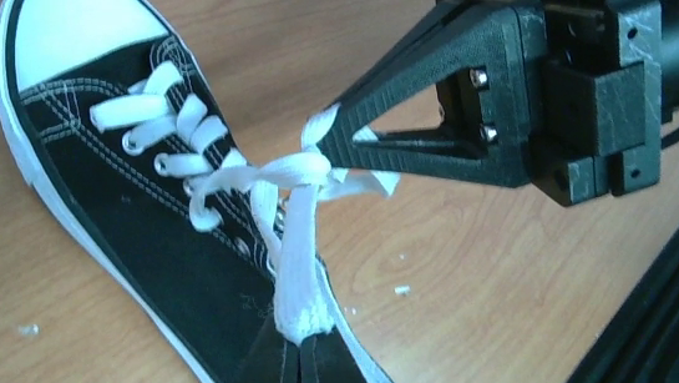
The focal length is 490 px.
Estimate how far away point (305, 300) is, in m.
0.086
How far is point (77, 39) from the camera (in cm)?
20.8
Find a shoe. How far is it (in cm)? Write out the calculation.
Pixel: (84, 46)
Edges: (69, 231), (218, 109)
Apparent size = sqrt((218 - 69)^2 + (231 - 109)^2) = 193 px
Physical size: about 8.3 cm
Depth = focal length * physical size / apparent size = 490 * 8.3 / 193 = 21.1 cm
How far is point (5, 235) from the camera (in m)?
0.211
